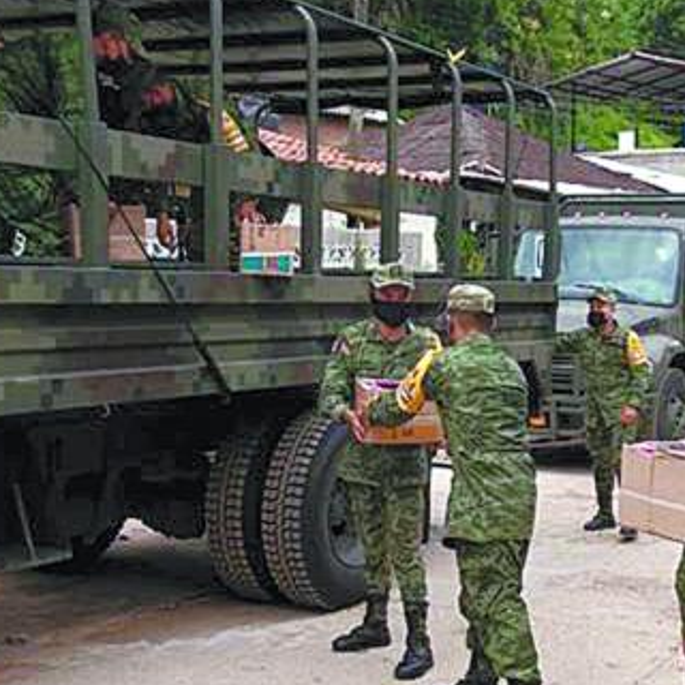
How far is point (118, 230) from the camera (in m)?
5.195
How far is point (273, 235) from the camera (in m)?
6.117
